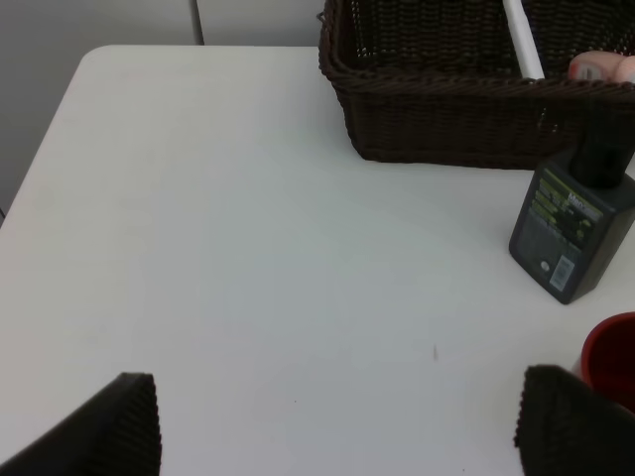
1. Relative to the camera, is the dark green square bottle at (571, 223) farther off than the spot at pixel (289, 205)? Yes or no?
No.
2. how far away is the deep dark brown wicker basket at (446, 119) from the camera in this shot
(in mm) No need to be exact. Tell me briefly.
Estimated at 499 millimetres.
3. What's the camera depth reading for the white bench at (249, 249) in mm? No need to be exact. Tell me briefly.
Estimated at 485 millimetres.
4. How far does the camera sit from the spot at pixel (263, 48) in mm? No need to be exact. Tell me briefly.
675 millimetres or so.
